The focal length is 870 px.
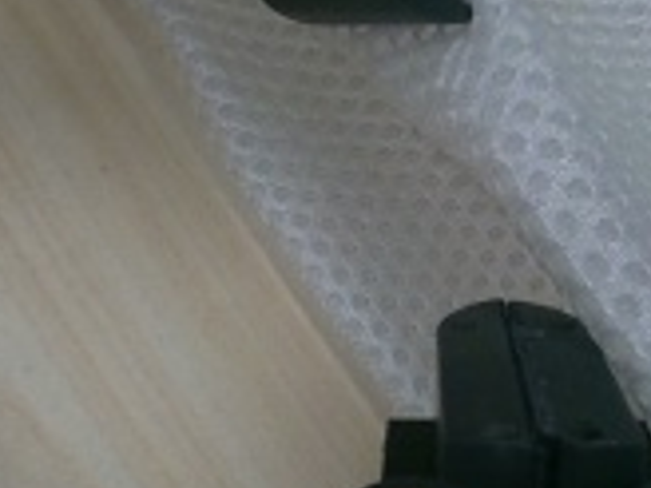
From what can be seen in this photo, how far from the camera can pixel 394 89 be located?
0.10 m

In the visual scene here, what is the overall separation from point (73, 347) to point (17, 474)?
0.02 meters

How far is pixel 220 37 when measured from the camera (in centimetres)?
13.8

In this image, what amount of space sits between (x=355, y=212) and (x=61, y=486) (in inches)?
2.26

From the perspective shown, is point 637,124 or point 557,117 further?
point 637,124

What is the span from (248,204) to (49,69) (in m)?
0.04

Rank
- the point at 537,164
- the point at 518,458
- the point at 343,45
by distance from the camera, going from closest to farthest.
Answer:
the point at 518,458
the point at 537,164
the point at 343,45

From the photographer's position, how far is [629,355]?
0.09 meters

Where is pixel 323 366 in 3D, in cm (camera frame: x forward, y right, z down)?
(12.7, 0.0, 1.8)

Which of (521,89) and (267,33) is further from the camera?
(267,33)

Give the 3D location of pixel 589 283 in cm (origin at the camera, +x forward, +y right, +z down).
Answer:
(8.8, 2.8, 0.4)

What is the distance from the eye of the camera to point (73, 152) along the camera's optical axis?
0.462 ft

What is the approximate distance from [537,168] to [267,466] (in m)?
0.06

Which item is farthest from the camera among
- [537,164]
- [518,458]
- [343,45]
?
[343,45]

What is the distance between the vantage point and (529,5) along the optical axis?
0.14m

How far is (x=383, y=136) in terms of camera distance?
11.0 cm

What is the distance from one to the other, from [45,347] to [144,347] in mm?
14

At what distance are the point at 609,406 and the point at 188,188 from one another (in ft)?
0.28

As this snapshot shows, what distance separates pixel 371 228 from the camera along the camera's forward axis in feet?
0.37

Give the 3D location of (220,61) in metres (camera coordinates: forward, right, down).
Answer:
(0.138, -0.015, -0.028)

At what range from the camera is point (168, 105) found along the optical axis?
14.2 cm

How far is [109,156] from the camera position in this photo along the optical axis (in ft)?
0.46

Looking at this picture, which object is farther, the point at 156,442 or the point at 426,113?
the point at 156,442
